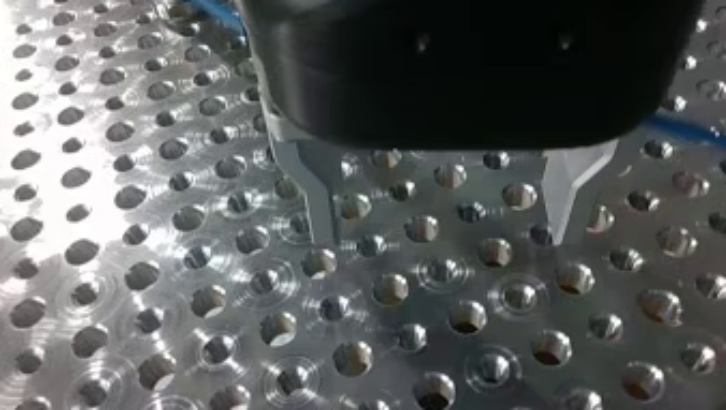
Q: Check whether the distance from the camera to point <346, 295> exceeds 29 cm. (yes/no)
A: No
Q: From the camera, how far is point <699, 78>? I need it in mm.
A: 194
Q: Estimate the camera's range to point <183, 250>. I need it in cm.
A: 17.4
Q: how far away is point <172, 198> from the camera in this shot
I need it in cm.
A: 18.6
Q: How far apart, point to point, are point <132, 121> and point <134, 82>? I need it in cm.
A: 1.9
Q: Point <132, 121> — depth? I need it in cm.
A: 20.8
